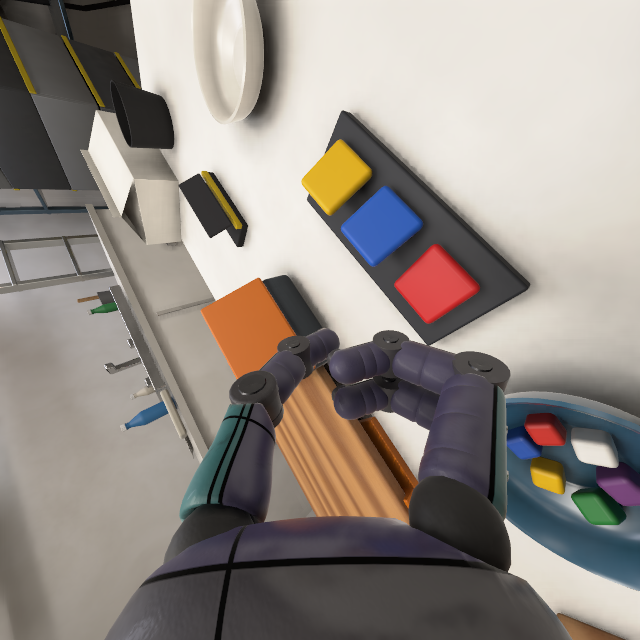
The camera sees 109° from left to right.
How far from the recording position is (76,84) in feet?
3.64

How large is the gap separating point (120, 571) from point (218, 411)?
1.47 metres

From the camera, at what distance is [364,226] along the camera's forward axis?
0.16m

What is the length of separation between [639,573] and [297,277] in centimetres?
32.5

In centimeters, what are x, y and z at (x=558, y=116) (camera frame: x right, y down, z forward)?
(11.4, -9.7, 10.8)

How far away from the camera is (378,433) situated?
26.7 centimetres

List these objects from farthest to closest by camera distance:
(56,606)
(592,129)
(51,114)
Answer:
(56,606) > (51,114) > (592,129)

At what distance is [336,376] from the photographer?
6.4cm

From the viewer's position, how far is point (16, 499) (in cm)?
141.5

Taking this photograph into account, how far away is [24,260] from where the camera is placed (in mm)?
2035

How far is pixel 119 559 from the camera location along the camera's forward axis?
147.3 cm

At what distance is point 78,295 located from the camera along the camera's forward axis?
6.836 feet

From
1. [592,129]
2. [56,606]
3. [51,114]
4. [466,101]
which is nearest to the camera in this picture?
[592,129]

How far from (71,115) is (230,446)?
185.8 centimetres

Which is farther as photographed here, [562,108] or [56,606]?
[56,606]

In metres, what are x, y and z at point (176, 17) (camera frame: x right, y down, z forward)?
(-0.193, -0.406, 0.305)

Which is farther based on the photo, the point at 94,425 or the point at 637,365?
the point at 94,425

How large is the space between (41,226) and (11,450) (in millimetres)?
2046

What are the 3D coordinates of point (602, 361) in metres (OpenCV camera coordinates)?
(0.154, 0.023, 0.124)

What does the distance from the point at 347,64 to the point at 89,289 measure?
2.96 metres

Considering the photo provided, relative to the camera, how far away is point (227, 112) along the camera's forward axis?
0.845ft

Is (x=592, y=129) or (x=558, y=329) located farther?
(x=558, y=329)

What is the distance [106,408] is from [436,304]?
251.1 centimetres
